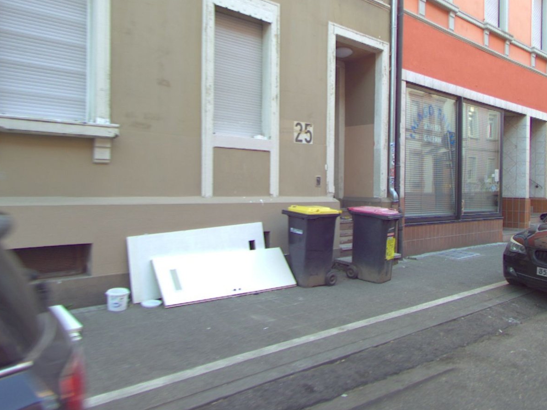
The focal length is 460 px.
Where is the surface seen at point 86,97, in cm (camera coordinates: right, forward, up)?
(-213, 516, 118)

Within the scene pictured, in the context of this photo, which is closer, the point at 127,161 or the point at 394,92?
the point at 127,161

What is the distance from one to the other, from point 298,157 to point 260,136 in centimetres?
80

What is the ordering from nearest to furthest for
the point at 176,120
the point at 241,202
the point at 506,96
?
the point at 176,120, the point at 241,202, the point at 506,96

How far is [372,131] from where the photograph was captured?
868cm

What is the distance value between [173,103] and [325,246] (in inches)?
107

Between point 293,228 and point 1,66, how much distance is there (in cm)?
393

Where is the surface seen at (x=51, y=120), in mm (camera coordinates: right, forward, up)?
(-2274, 4635, 835)

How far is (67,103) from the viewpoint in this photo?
5.06 meters

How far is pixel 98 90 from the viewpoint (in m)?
5.10

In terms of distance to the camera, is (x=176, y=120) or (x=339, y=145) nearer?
(x=176, y=120)

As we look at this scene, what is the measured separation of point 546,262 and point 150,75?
5637 millimetres

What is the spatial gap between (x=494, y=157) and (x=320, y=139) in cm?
648

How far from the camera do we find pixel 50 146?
15.8 ft

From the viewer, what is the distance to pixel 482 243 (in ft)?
35.8

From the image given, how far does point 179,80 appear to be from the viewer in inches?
227

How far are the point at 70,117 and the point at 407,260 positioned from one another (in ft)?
19.7

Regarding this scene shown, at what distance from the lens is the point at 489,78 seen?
36.4 ft

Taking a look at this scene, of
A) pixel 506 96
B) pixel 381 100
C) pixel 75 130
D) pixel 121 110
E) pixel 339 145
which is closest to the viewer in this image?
pixel 75 130

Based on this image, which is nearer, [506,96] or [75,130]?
[75,130]

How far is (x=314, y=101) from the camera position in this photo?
285 inches

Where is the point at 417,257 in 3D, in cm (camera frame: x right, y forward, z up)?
(273, 877, -95)

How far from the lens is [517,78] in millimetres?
12148
